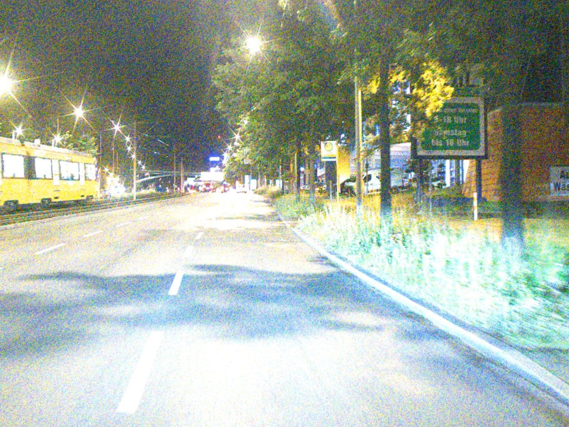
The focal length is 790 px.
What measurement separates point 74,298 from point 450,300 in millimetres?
5031

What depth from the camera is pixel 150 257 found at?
17430 millimetres

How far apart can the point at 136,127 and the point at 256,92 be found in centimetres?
4116

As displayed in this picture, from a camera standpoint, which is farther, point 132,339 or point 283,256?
point 283,256

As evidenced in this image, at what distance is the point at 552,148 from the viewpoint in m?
42.5

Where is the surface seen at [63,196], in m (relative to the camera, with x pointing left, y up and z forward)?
(14.22, 1.03, 50.25)

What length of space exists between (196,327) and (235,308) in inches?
56.9

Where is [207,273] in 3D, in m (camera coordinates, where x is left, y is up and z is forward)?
(1.39, -1.03, 14.19)

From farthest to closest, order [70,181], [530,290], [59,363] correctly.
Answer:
[70,181] → [530,290] → [59,363]

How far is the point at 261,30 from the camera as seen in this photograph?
3817 cm

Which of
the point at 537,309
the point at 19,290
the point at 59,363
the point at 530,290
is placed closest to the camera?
the point at 59,363

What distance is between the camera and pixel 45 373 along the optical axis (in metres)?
6.54

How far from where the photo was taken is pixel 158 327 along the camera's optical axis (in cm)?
872

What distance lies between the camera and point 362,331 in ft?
28.7

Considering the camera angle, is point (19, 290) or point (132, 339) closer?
point (132, 339)

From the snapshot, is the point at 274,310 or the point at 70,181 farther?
the point at 70,181

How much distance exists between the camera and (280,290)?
12.0m

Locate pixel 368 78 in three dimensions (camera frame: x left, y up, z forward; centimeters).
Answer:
(-232, 354, 2174)

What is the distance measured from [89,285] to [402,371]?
6.60 meters

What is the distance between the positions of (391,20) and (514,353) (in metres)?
10.3

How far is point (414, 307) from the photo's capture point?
10460 millimetres

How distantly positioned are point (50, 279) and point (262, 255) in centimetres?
626

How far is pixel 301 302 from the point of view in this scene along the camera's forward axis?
10945 mm
